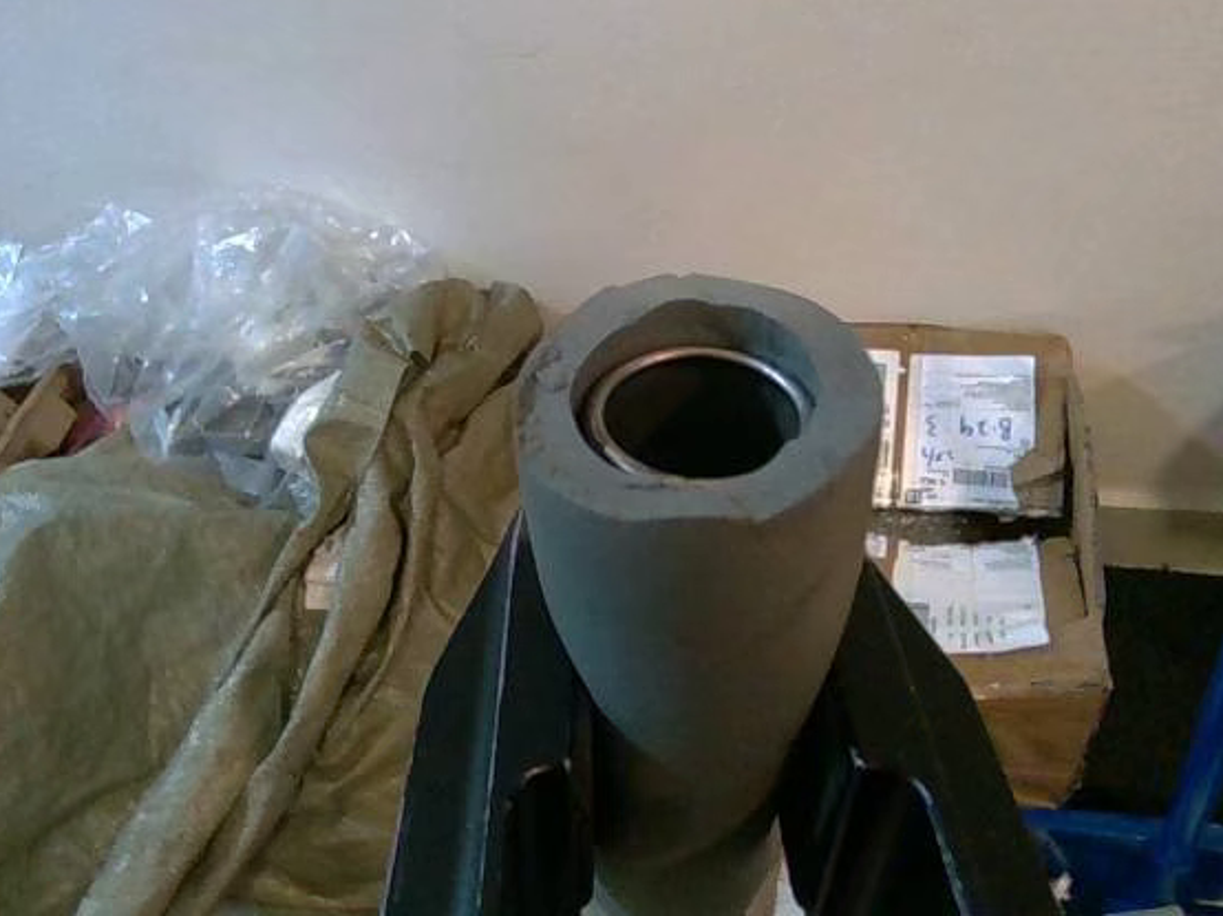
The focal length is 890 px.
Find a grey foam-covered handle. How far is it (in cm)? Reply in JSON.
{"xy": [700, 594], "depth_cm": 5.8}
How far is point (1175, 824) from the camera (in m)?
0.585
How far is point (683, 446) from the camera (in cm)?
7.3
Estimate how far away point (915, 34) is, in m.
0.584
